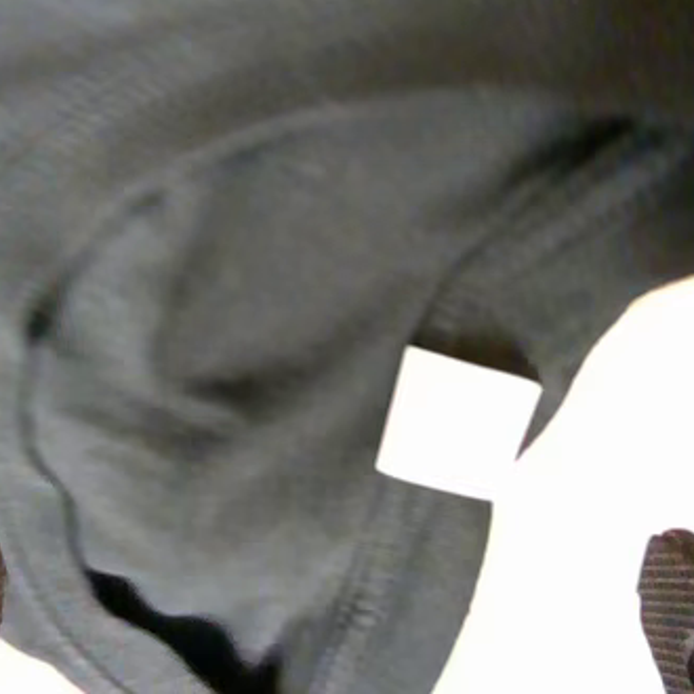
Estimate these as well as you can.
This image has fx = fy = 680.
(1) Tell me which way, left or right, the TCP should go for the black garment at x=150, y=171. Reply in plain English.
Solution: The answer is left.
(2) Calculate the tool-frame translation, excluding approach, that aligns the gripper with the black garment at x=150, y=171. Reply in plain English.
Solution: It's 1.6 in left and 1.4 in up.
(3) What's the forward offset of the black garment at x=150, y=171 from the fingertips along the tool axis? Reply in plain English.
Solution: 3.5 in.
